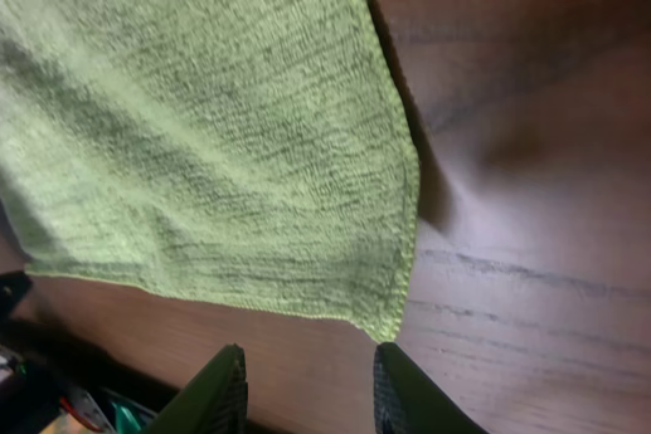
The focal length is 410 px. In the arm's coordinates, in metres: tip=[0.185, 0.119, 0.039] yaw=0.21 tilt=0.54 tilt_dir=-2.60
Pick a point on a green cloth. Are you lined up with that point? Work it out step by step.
Green cloth: at (184, 131)
Spot straight below the gripper: (376, 267)
Offset right in the picture ≈ -0.080 m
Offset up in the picture ≈ 0.026 m
Picture right, in the arm's axes = (cos(yaw), sin(yaw)) = (cos(0.21), sin(0.21)) = (0.978, 0.208)
Picture up, in the arm's axes = (-sin(yaw), cos(yaw)) = (-0.208, 0.978)
Move = offset right × picture right + offset up × picture up = -0.080 × (0.978, 0.208) + 0.026 × (-0.208, 0.978) = (-0.084, 0.009) m
Goal = tip + move = (0.185, 0.119) + (-0.084, 0.009) = (0.101, 0.128) m
Distance to move = √((-0.084)² + 0.009²) = 0.084 m
Lined up (within 0.02 m)? 0.084 ≥ 0.02, so no
